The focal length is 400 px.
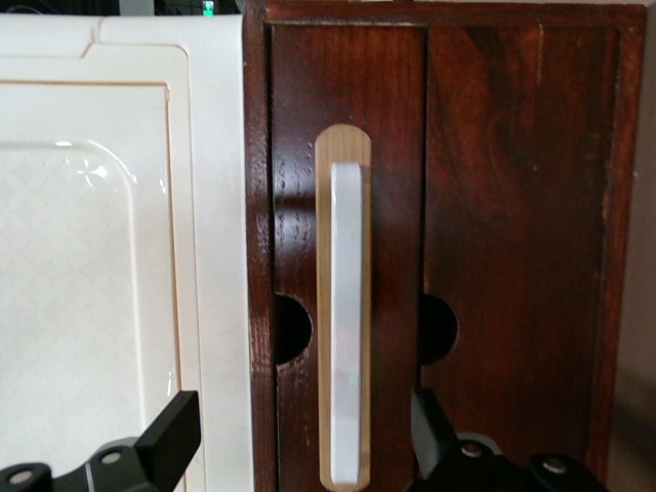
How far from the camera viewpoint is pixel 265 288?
0.221 metres

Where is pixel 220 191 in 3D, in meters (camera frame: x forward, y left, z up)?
(0.214, 0.059, 0.033)

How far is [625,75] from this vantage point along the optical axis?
20.2 centimetres

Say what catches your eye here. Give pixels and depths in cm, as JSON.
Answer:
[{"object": "handle", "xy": [346, 328], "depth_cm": 19.0}]

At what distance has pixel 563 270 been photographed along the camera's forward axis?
216 millimetres

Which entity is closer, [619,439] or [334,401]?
[334,401]

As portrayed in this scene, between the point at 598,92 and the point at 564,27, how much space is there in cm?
3.7

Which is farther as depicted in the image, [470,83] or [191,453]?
[470,83]

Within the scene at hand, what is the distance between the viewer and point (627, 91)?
0.203 meters

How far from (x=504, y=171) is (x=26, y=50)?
0.256 metres

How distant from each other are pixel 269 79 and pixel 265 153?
38mm

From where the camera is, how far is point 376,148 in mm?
209

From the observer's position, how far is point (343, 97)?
8.12 inches

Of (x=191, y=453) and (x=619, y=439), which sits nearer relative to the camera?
(x=191, y=453)

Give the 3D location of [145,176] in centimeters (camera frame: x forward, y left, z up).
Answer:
(21.3, 10.0, 4.0)

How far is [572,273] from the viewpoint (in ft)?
0.709

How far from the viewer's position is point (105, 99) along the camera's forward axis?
0.682 ft

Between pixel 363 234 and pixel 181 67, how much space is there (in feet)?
0.424
